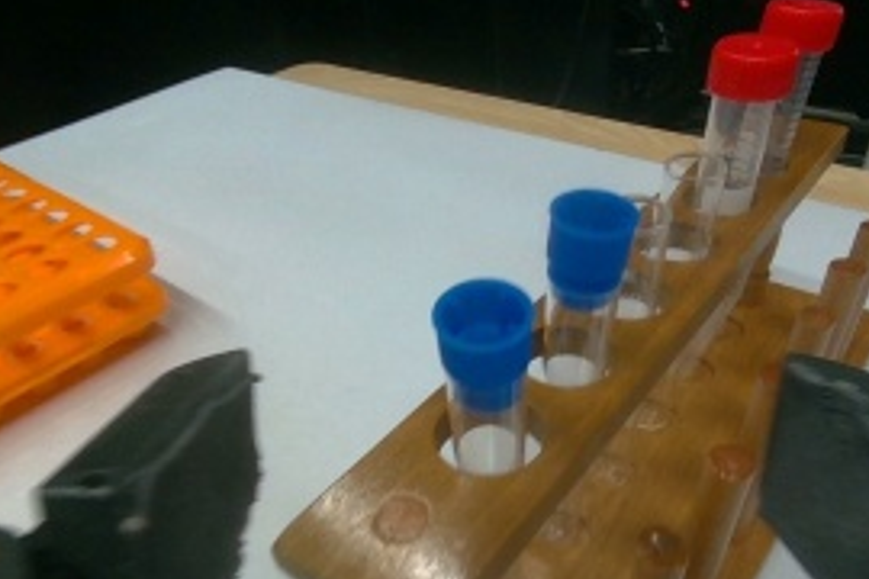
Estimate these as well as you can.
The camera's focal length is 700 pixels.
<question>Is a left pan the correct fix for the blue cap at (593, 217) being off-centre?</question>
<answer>No</answer>
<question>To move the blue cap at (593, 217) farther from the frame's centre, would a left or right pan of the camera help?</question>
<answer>Left</answer>
